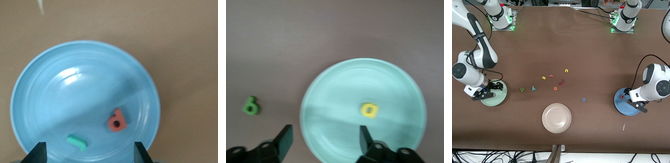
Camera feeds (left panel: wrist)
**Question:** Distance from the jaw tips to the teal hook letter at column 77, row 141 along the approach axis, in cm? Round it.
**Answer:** Still 6 cm.

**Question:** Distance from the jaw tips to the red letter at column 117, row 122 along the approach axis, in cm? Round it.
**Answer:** Still 6 cm.

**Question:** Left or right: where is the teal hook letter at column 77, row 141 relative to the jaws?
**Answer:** The answer is left.

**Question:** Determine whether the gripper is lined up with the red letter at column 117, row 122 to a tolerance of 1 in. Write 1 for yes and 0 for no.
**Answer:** 0

